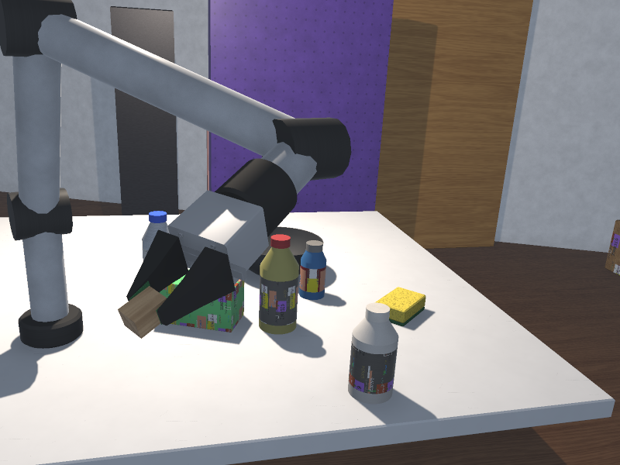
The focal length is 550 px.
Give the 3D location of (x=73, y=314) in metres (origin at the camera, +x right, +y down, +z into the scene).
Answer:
(-0.350, 0.121, 0.810)

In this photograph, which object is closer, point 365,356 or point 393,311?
point 365,356

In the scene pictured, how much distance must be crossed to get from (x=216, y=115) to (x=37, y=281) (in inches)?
15.66

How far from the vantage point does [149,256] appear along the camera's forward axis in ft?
1.457

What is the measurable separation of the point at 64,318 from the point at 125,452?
28.3cm

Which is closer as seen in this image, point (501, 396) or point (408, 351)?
point (501, 396)

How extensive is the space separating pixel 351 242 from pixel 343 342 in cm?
48.1

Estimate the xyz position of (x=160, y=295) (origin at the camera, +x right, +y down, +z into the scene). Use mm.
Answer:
(-114, 48, 417)

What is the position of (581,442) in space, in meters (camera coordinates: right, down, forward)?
(0.792, 0.611, 1.595)

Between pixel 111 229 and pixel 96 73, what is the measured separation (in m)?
0.782

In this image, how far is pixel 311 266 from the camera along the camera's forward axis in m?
0.961

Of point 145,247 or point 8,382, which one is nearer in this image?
point 8,382

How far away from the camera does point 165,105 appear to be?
0.576 metres

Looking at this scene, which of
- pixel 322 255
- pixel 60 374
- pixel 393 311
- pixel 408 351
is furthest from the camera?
pixel 322 255

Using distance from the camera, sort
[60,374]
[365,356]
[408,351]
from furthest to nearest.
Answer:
1. [408,351]
2. [60,374]
3. [365,356]

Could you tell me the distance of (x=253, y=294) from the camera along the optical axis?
99.0 cm

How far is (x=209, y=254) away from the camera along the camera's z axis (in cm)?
43.4

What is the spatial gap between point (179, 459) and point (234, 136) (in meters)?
0.357

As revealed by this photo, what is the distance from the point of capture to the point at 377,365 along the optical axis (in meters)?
0.677

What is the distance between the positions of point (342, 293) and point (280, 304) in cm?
20.6

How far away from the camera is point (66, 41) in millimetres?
573

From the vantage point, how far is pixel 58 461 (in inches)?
22.50

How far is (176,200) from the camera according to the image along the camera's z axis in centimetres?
232.1
